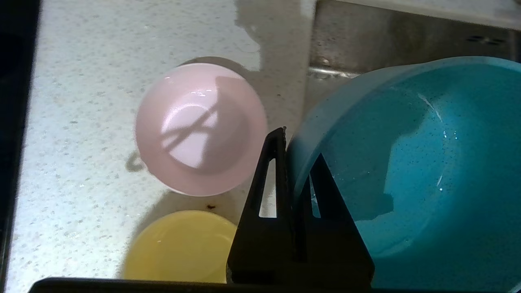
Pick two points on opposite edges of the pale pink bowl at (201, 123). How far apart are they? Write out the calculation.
Actual size ≈ 12.1 cm
Edge pixels: (179, 192), (220, 66)
Apparent size = sqrt((220 - 179)^2 + (192 - 66)^2) = 133 px
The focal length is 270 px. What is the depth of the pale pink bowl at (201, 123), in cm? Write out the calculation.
Depth = focal length * actual size / apparent size = 270 * 12.1 / 133 = 24.6 cm
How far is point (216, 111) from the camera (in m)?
0.271
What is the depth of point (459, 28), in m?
0.316
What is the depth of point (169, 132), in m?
0.265
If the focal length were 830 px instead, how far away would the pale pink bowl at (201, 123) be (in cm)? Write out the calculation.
Depth = focal length * actual size / apparent size = 830 * 12.1 / 133 = 75.5 cm
